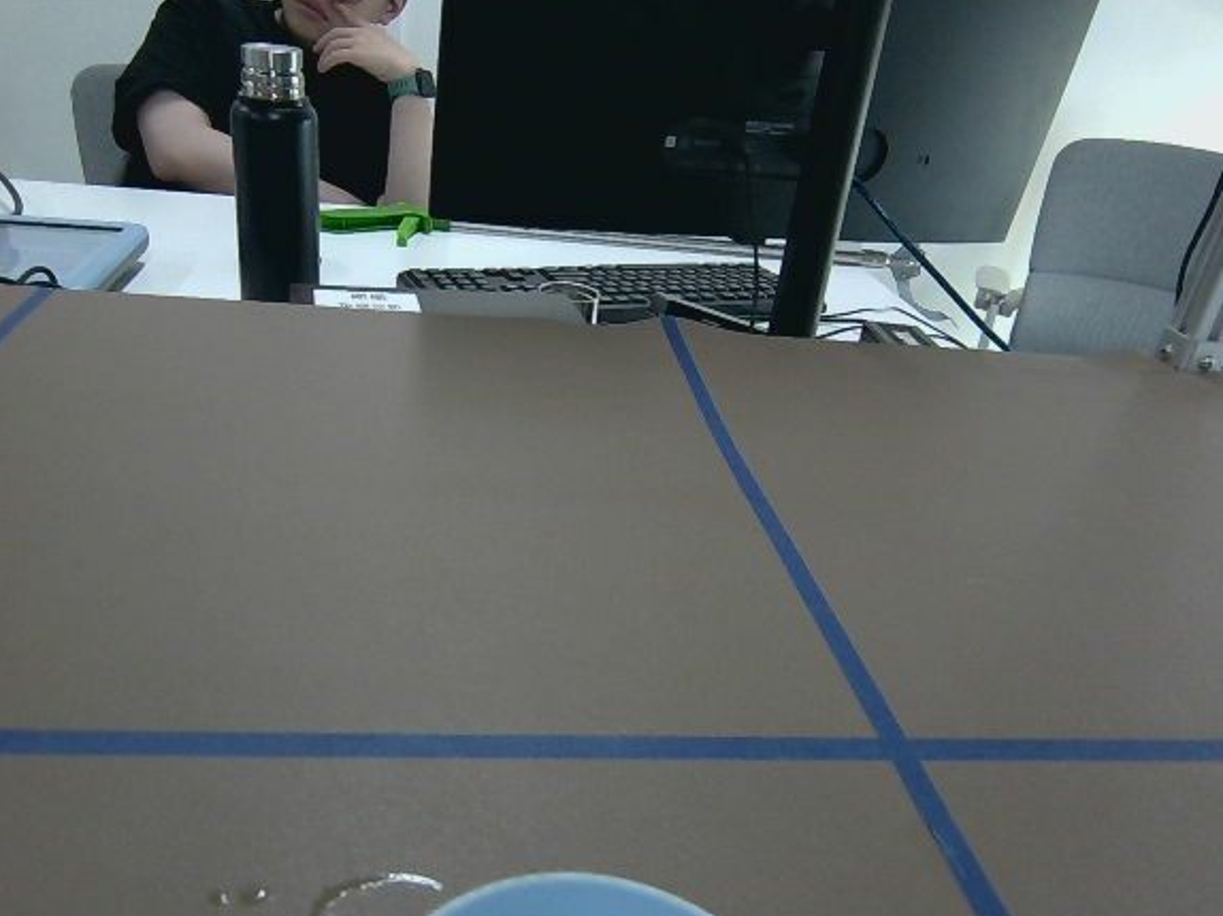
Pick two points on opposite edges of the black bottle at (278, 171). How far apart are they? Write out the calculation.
Physical span ≈ 6.6 cm
Edge pixels: (237, 174), (318, 170)
Span in the image = √((318 − 237)² + (174 − 170)²) = 81 px
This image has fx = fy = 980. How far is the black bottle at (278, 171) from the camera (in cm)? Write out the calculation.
Distance = focal length × physical span / span in the image = 980 × 6.6 / 81 = 79.9 cm
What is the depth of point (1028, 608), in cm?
41.1
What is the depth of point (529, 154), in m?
0.713
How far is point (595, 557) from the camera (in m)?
0.411
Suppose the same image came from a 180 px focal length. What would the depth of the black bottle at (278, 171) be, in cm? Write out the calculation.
Distance = focal length × physical span / span in the image = 180 × 6.6 / 81 = 14.7 cm
